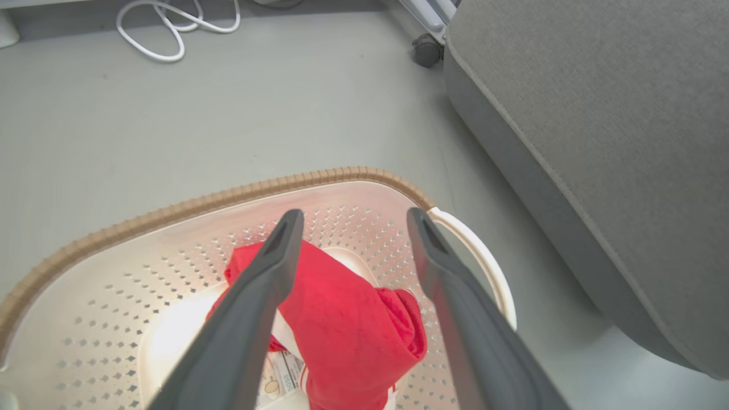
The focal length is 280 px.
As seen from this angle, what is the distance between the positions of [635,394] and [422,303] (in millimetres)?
385

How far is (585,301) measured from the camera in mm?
412

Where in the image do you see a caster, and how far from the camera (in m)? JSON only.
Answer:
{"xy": [426, 49], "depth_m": 0.562}

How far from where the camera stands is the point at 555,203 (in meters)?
0.358

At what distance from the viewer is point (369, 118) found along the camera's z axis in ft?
1.565

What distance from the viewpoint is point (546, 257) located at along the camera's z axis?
1.423 ft

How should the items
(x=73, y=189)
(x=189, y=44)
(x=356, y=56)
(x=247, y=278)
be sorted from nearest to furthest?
(x=247, y=278)
(x=73, y=189)
(x=189, y=44)
(x=356, y=56)

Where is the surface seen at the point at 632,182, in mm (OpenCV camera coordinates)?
(271, -14, 271)

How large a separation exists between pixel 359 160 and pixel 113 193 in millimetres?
314

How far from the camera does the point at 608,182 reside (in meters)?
0.291

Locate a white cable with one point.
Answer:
(181, 49)

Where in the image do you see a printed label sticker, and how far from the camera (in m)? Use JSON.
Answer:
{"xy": [279, 381], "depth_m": 0.268}

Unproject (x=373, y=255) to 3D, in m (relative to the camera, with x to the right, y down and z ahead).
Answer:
(0.010, 0.065, 0.303)

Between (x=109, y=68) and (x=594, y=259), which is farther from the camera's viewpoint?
(x=109, y=68)

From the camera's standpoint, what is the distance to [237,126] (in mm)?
402

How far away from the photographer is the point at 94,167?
1.063 ft

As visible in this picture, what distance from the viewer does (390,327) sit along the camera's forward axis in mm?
190

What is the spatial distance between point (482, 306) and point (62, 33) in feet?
2.151

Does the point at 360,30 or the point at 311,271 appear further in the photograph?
the point at 360,30

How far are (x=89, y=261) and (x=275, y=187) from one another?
0.120m
